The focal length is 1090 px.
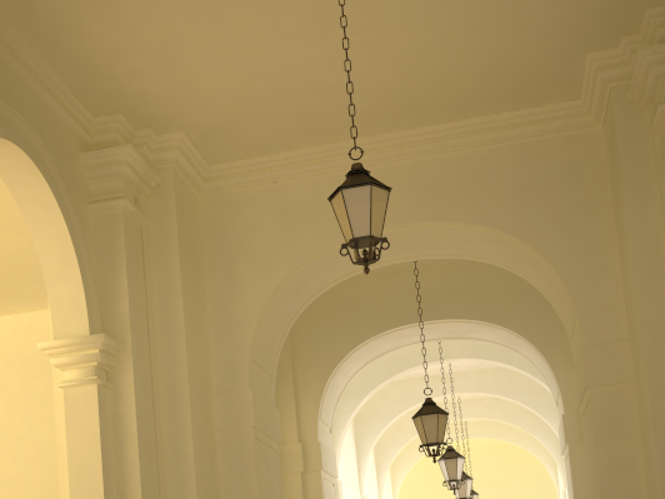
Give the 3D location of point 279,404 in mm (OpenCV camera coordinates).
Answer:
(-792, 2326, 16648)

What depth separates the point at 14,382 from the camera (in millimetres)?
17595

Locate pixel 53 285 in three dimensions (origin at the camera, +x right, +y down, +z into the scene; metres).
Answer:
(-2.67, 0.32, 10.47)

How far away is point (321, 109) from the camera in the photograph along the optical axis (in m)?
11.9

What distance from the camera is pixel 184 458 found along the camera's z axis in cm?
1111

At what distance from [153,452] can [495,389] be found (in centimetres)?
1554

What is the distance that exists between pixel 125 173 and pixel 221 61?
4.95 ft

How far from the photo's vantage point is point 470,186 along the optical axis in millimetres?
12513

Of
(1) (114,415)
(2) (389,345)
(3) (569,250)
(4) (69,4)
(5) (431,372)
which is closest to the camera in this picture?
(4) (69,4)

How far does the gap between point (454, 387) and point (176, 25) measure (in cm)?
1683

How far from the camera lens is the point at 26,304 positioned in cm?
1749

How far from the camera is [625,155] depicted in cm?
1128

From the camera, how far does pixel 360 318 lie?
55.6 ft

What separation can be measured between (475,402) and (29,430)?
14.8 meters

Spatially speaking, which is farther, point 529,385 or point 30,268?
point 529,385

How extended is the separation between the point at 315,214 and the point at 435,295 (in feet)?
15.2

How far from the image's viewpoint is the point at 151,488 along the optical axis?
34.9 feet

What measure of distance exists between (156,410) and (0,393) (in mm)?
7455

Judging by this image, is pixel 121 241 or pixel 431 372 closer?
pixel 121 241

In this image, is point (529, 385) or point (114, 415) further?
point (529, 385)

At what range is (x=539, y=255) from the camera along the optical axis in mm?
12233

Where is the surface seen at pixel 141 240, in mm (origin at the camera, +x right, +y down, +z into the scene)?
(-2003, -101, 11673)

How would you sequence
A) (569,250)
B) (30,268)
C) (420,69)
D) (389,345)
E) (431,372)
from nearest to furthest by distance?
(420,69) < (569,250) < (30,268) < (389,345) < (431,372)
